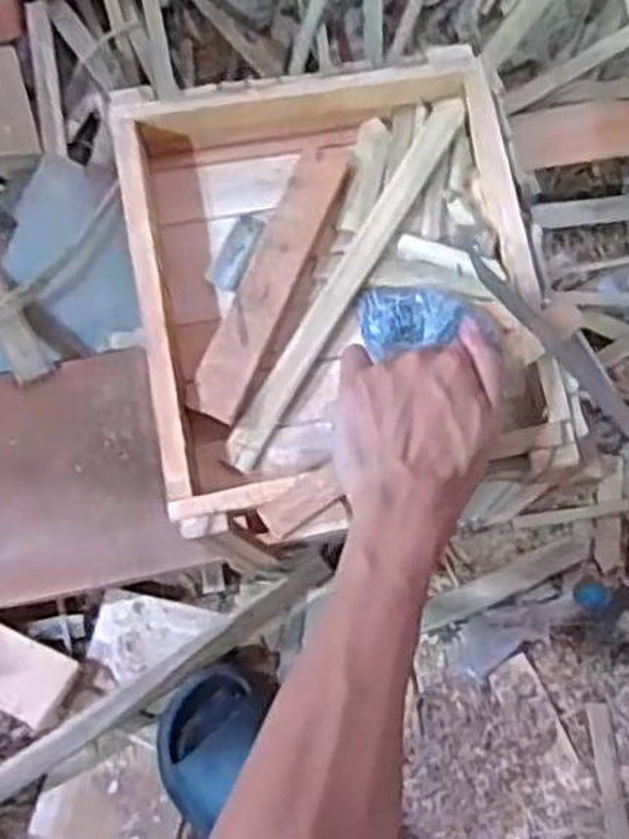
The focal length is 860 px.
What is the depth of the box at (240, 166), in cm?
51.9
